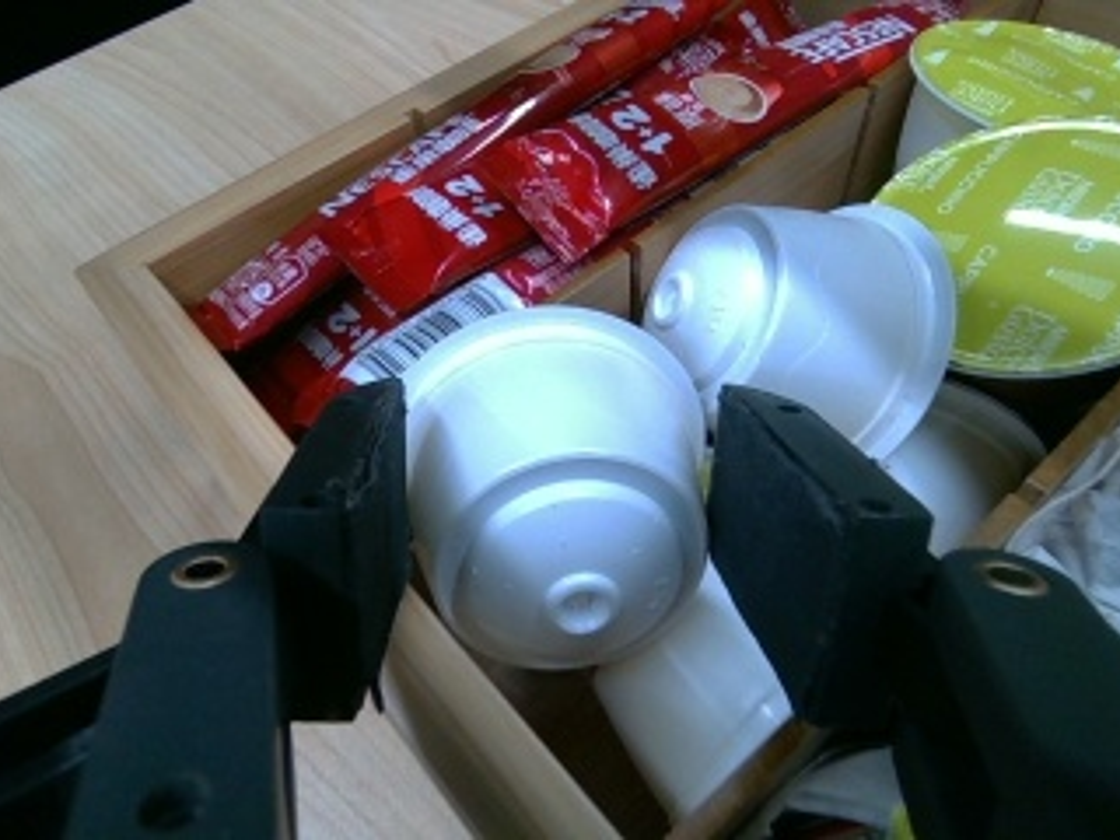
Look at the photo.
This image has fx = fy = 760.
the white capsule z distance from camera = 8.2 cm
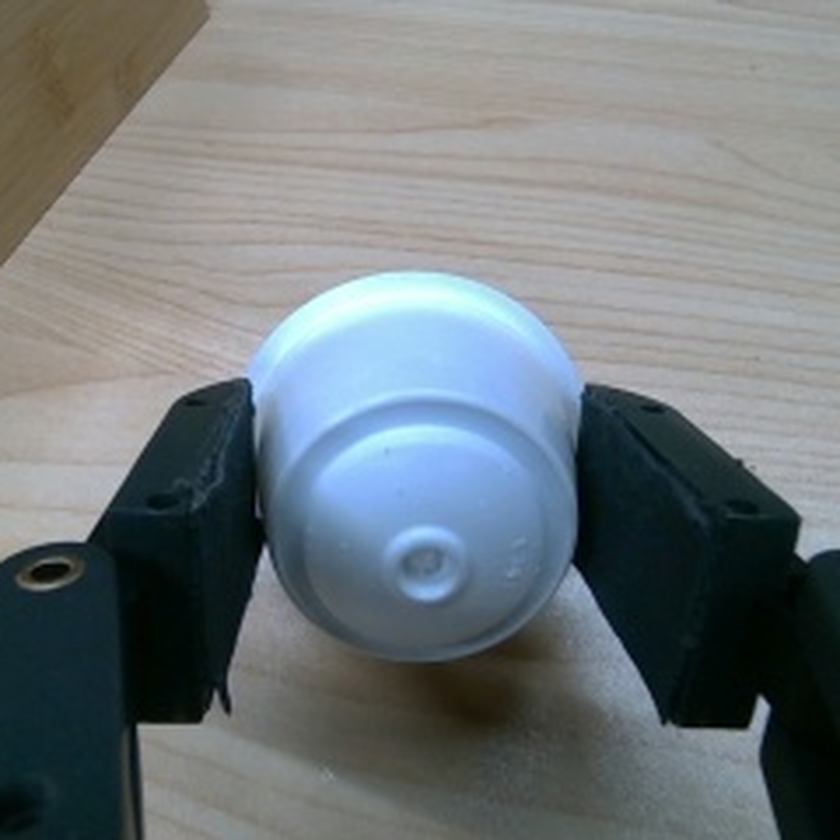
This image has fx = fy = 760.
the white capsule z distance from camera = 8.1 cm
